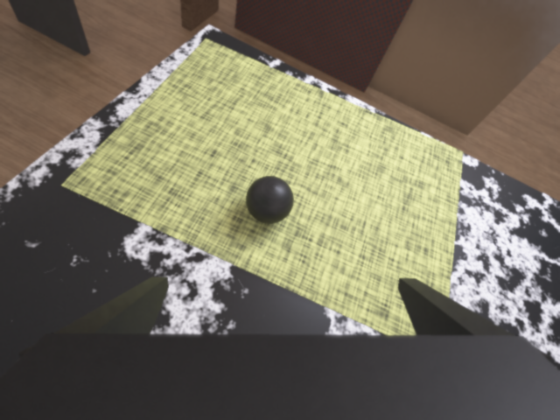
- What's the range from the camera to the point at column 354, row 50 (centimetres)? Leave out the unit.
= 180.9
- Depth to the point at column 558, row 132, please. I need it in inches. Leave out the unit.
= 86.0
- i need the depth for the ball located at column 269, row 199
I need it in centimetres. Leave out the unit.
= 36.0
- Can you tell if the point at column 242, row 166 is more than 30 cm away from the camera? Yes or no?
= Yes.
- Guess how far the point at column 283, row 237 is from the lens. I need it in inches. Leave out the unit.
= 15.7
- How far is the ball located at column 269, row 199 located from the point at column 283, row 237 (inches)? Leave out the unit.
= 2.4
